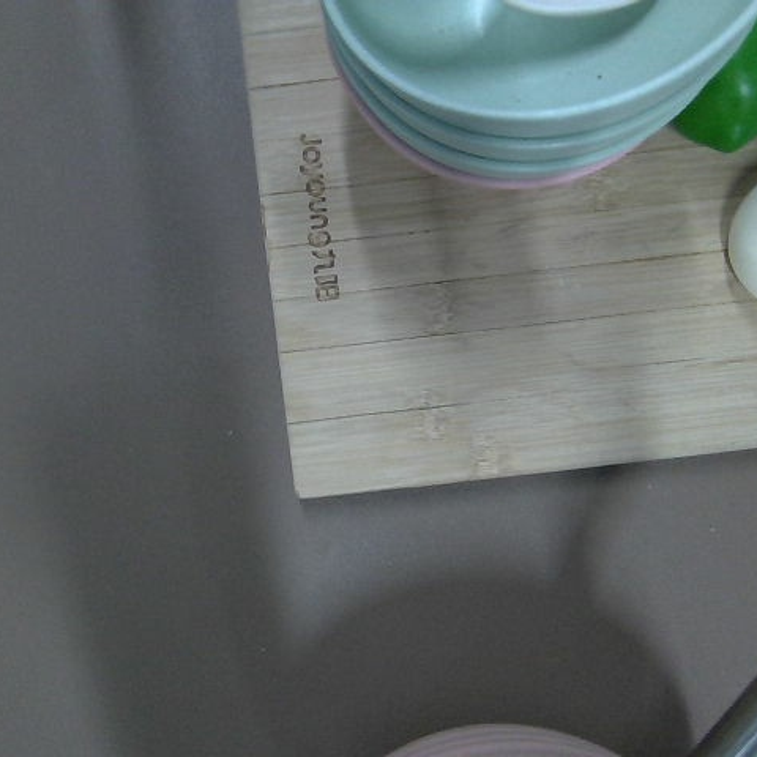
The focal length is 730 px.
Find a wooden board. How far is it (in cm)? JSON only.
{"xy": [562, 327], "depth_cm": 31.2}
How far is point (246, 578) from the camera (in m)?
0.33
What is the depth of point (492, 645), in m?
0.33
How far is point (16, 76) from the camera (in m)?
0.33
